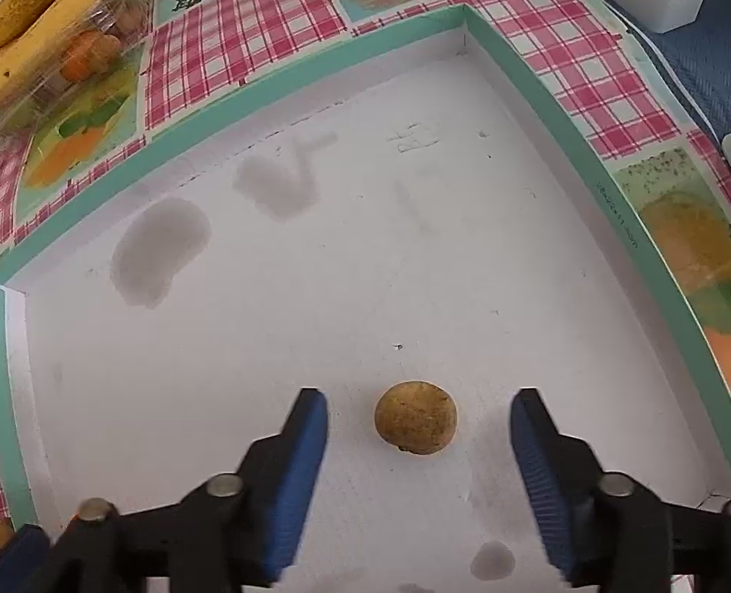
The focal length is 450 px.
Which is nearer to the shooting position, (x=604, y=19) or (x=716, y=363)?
(x=716, y=363)

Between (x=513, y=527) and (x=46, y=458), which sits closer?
(x=513, y=527)

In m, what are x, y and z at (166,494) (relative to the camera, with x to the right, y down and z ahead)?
(-0.084, 0.081, 0.162)

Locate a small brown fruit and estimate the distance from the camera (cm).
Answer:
(414, 417), 13.0 cm

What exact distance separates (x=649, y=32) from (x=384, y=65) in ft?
0.485

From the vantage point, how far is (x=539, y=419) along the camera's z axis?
0.097 m

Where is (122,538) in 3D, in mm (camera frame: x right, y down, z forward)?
(-48, 47, 69)

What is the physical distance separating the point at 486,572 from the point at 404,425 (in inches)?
2.50

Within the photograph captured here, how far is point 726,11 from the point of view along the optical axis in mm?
173

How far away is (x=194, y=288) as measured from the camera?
182mm

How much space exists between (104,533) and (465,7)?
21.1 centimetres

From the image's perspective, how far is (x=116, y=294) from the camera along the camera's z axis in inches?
7.57

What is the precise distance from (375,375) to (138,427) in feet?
0.354

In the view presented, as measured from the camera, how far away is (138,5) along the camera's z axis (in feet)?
0.794

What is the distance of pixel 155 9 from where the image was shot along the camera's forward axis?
274 millimetres

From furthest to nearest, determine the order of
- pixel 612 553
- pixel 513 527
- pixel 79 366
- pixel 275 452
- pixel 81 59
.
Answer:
pixel 81 59, pixel 79 366, pixel 513 527, pixel 275 452, pixel 612 553

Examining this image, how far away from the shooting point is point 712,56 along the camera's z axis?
16.5 centimetres

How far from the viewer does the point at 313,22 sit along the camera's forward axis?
0.684 feet
